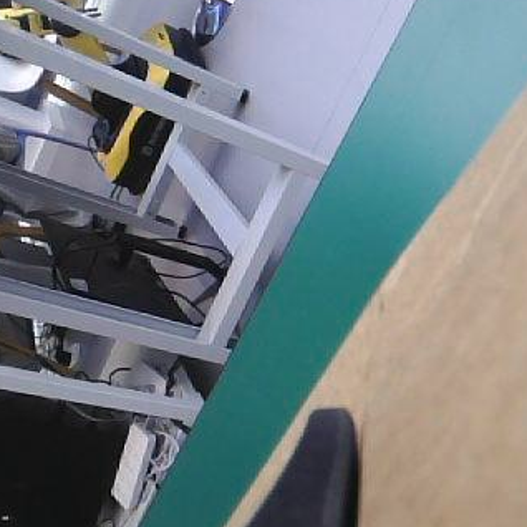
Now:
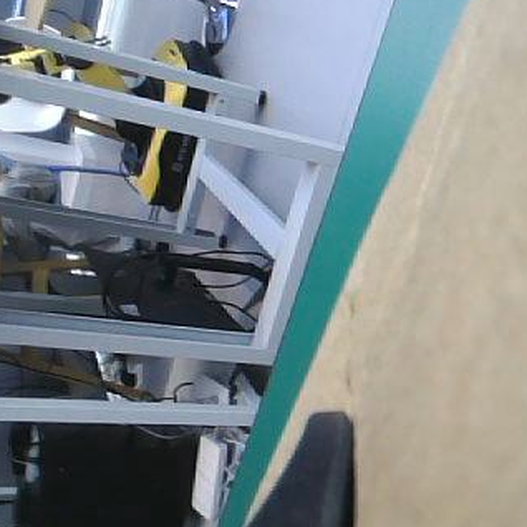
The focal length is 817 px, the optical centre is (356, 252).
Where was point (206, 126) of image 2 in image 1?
[185, 113]
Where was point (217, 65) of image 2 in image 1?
[204, 56]
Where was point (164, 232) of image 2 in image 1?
[124, 213]
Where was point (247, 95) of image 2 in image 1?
[230, 91]
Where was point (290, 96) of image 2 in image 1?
[273, 100]
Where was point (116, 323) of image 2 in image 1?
[63, 296]
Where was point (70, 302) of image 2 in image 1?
[17, 268]
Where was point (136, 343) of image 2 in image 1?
[80, 319]
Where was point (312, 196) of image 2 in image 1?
[280, 200]
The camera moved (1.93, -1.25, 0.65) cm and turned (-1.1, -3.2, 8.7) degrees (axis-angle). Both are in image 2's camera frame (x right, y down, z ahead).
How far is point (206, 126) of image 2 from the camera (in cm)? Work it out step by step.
In image 1: (185, 113)
Lens distortion: small
Without the rotation = (185, 113) rotated by (1.1, 3.2, -8.7) degrees = (211, 122)
Parallax in x = 211 - 206 = 5 px, too small to triangulate
Depth by eye ≈ 204.9 cm
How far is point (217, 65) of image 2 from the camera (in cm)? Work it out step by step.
In image 1: (204, 56)
Lens distortion: small
Without the rotation = (204, 56) rotated by (1.1, 3.2, -8.7) degrees = (221, 63)
Parallax in x = 221 - 217 = 4 px, too small to triangulate
Depth by eye ≈ 370.9 cm
